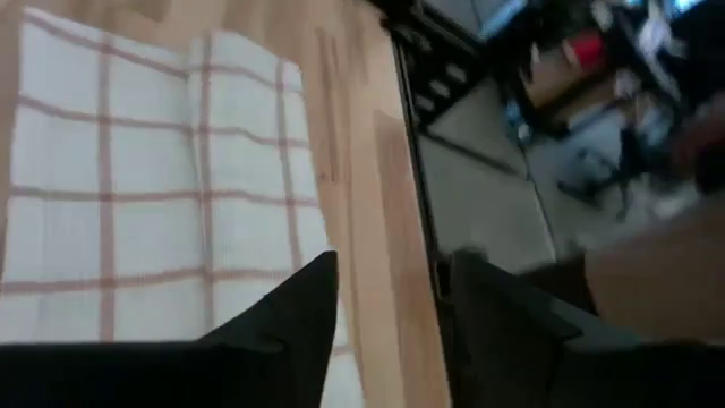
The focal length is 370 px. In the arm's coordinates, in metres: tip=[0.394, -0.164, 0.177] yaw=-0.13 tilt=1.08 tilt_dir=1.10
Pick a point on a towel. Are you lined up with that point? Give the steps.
Towel: at (147, 194)
Going straight down, the gripper lands at: (232, 377)
Gap right in the image ≈ -0.084 m
Gap up in the image ≈ 0.105 m
Image right, in the arm's axes = (cos(yaw), sin(yaw)) = (cos(-0.13), sin(-0.13)) = (0.992, -0.130)
Image up, in the arm's axes = (-sin(yaw), cos(yaw)) = (0.130, 0.992)
Move = gap right × image right + gap up × image up = -0.084 × (0.992, -0.130) + 0.105 × (0.130, 0.992) = (-0.070, 0.115) m
New position = tip + move = (0.394, -0.164) + (-0.070, 0.115) = (0.324, -0.049) m
Distance to move = √((-0.070)² + 0.115²) = 0.135 m
Lined up (within 0.02 m)? 0.135 ≥ 0.02, so no
